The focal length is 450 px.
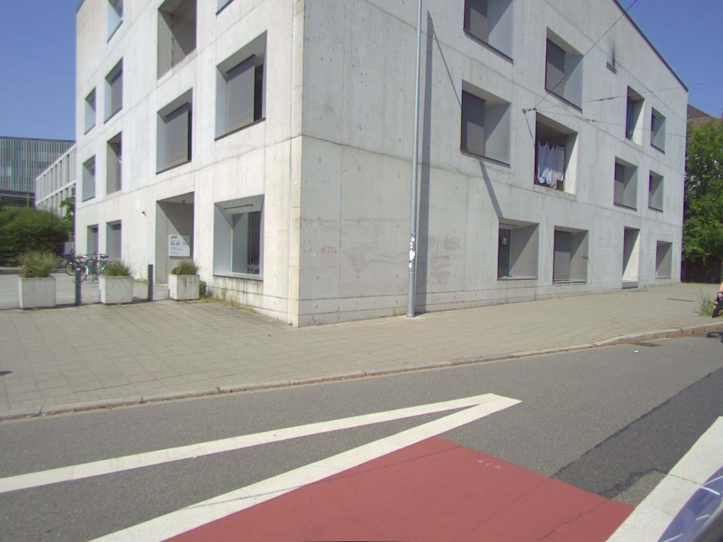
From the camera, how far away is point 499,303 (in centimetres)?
1434

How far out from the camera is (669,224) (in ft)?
87.2

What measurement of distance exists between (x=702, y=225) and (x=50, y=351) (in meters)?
35.2

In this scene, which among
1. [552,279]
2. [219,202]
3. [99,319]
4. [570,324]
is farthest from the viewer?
[552,279]

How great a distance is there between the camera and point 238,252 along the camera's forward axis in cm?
1272

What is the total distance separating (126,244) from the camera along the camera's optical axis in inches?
734

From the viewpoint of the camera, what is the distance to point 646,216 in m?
23.8

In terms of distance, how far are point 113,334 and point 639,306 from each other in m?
15.0

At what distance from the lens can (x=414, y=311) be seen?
11.1 m

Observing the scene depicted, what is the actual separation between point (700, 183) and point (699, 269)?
5.99 meters

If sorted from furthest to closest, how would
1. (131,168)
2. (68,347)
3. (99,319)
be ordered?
(131,168)
(99,319)
(68,347)

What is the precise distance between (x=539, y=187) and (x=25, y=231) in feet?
99.1

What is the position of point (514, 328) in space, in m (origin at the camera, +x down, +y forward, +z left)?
(1.24, 10.17, -3.43)

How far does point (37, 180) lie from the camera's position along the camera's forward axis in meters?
72.2

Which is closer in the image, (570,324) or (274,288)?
(274,288)

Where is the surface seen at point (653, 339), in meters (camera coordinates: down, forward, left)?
(1.44, 9.87, -6.35)

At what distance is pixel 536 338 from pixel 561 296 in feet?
29.2

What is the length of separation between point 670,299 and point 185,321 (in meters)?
17.5

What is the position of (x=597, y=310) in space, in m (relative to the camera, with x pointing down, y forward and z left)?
(1.12, 13.54, -7.06)

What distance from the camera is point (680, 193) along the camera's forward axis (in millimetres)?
28126

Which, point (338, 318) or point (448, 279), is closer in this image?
point (338, 318)

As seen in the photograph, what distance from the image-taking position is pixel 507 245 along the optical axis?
56.3 ft
